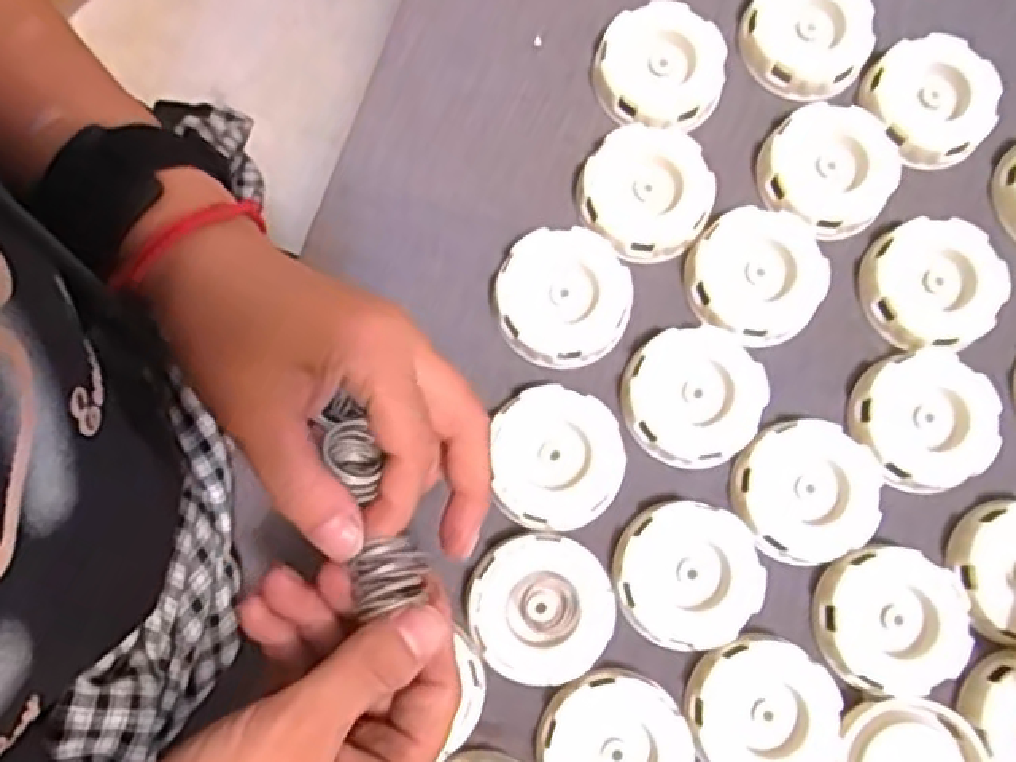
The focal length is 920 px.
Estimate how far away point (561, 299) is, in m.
0.41
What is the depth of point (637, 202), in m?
0.42
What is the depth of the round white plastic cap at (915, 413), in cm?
41.5
